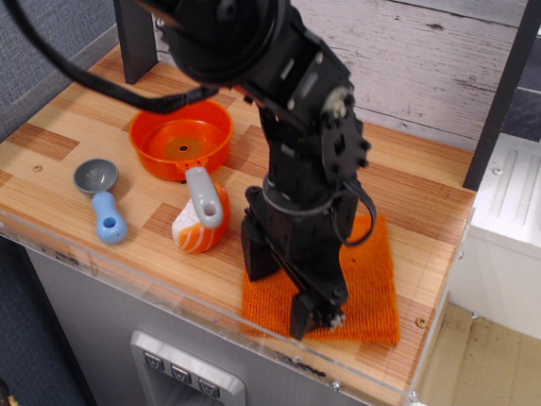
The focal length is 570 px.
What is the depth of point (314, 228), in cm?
32.6
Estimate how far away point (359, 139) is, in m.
0.291
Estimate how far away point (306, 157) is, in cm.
28.4
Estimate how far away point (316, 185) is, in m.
0.301
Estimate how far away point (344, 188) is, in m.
0.319
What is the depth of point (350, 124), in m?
0.275
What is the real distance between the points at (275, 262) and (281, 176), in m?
0.117
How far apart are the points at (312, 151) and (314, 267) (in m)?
0.080
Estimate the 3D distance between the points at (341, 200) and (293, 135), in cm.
5.2
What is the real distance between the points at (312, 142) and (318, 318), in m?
0.113
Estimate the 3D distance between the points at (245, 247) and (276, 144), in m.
0.114
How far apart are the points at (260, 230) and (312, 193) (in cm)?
8.4
